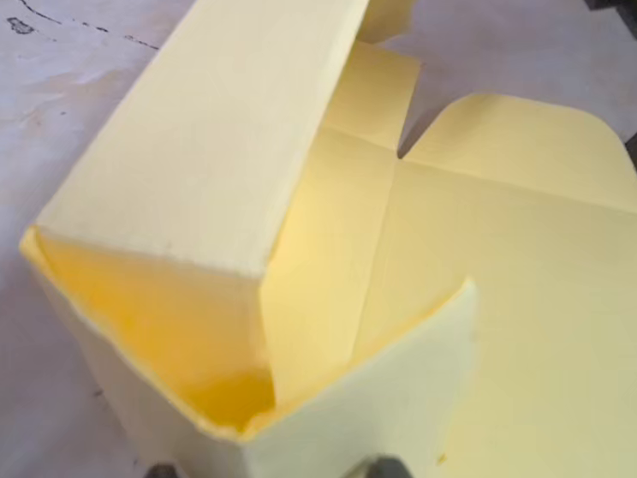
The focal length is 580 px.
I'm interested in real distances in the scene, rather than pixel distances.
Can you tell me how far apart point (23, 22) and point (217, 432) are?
0.311 meters

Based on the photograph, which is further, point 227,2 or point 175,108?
point 227,2

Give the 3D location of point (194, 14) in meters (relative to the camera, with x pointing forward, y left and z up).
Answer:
(0.125, 0.028, 0.048)

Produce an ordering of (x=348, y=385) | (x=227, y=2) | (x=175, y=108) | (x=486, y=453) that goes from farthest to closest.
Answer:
(x=486, y=453), (x=227, y=2), (x=175, y=108), (x=348, y=385)

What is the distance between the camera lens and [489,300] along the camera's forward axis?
205 millimetres

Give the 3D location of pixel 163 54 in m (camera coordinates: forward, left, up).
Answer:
(0.116, 0.033, 0.036)

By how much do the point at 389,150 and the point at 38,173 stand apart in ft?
0.490

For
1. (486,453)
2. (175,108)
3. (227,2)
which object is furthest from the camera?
(486,453)

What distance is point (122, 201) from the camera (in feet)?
0.301

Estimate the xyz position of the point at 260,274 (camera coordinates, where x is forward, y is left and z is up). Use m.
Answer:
(0.081, 0.008, -0.004)

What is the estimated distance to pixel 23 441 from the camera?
169 mm

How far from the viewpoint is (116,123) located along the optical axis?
10.4 centimetres

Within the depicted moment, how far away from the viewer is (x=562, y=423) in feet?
0.588

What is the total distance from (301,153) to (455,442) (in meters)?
0.110

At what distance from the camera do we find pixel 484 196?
0.233 meters

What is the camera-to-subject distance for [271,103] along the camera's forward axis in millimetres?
103

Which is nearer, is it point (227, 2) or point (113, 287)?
point (113, 287)

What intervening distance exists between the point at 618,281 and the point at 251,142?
0.536 feet

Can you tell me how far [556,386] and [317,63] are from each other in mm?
127

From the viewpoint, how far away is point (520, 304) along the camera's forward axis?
20.4 cm

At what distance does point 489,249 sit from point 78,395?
147mm

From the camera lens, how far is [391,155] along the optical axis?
0.248m
